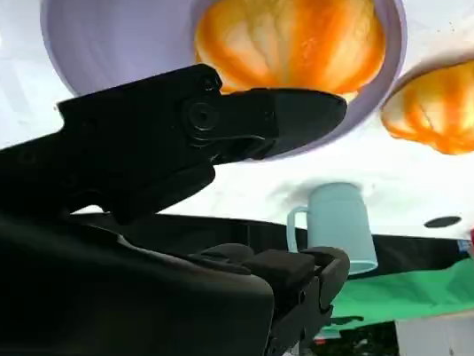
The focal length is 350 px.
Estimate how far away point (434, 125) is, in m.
0.246
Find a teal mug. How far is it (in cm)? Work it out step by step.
Location: (337, 212)
Endpoints: (287, 240), (367, 223)
Apparent span = sqrt((367 - 287)**2 + (240 - 223)**2) = 82 px
Physical span ~ 9.5 cm
Distance from the camera = focal length * physical span / apparent span = 350 * 9.5 / 82 = 40.5 cm
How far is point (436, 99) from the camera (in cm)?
23.4
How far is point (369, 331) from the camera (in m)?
4.128
